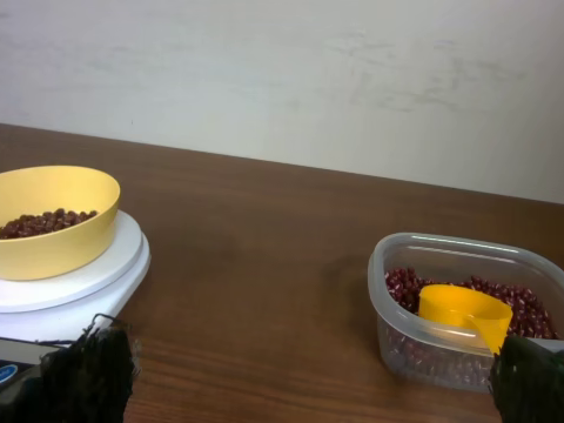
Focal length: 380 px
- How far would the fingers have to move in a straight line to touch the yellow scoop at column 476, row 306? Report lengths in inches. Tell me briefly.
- Around 9.4 inches to the yellow scoop at column 476, row 306.
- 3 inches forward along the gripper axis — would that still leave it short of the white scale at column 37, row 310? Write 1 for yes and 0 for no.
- 1
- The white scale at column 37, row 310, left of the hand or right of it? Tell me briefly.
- Left!
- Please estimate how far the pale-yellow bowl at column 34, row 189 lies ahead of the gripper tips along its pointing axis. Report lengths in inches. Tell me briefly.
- 9.5 inches.
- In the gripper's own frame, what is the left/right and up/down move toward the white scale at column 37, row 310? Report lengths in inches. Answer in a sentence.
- In the gripper's frame, pointing the fingers straight at the white scale at column 37, row 310 calls for a shift of 8.2 inches left and 4.4 inches down.
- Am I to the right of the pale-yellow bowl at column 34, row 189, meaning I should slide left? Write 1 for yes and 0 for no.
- 1
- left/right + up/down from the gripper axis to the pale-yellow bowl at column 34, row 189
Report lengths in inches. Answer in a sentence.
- You'd move 10.0 inches left and 2.0 inches down.
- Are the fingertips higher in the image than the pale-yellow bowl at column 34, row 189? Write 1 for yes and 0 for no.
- 0.
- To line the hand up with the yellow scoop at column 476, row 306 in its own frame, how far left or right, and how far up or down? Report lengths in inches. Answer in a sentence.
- The gripper should go 4.8 inches right and 4.6 inches down.
